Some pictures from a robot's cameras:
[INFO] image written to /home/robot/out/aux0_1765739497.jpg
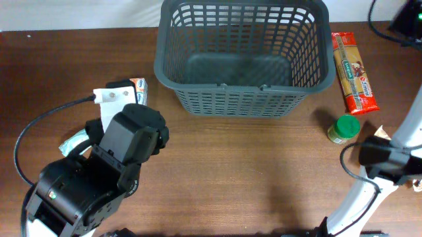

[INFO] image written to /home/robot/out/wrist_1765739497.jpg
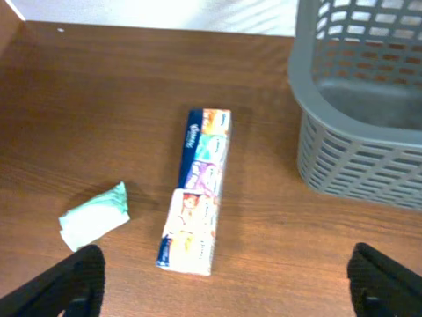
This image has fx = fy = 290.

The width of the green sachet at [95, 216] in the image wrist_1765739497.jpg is 0.060 m.
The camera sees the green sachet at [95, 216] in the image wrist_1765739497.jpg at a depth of 0.447 m.
